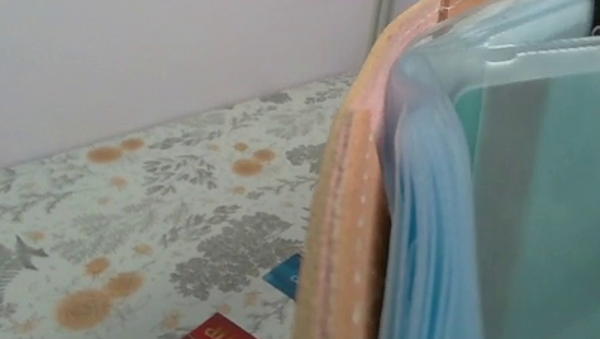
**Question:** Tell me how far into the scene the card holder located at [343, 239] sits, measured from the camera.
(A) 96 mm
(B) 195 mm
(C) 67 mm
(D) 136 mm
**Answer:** C

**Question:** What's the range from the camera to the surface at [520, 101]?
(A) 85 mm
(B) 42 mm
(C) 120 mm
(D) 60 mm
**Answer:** A

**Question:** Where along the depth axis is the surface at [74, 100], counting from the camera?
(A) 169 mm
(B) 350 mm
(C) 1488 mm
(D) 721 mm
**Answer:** D

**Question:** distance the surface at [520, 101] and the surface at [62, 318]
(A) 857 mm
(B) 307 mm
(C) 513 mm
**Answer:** C

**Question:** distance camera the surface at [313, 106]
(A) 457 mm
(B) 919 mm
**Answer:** B

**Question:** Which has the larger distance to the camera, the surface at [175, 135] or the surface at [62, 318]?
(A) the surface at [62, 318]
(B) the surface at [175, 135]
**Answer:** B

